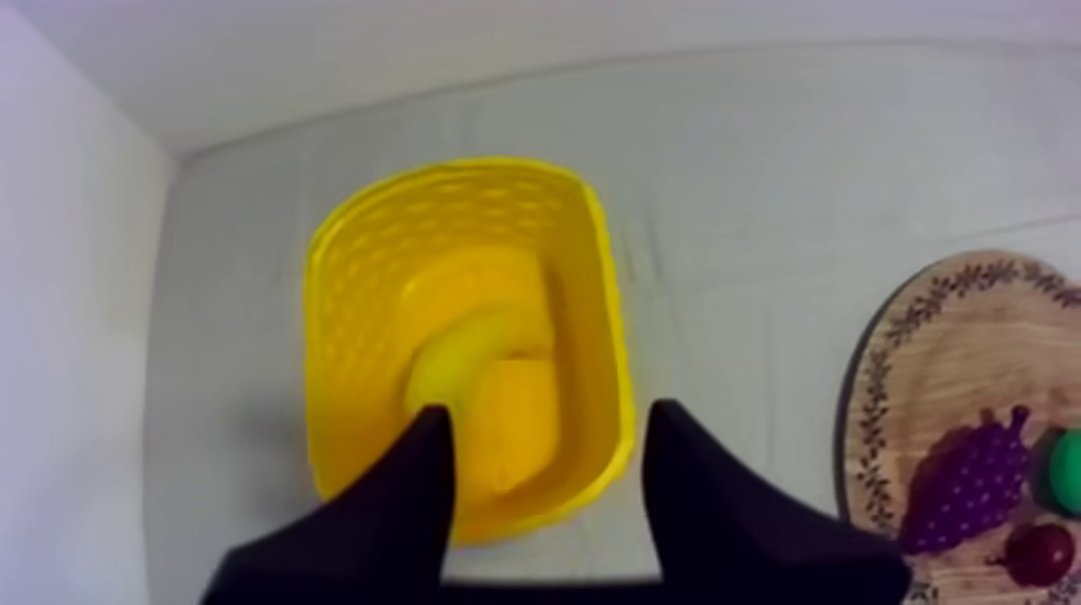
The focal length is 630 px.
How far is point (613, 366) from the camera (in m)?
0.337
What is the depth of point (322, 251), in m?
0.382
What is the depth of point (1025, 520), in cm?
36.7
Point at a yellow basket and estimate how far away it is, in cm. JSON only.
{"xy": [459, 256], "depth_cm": 47.7}
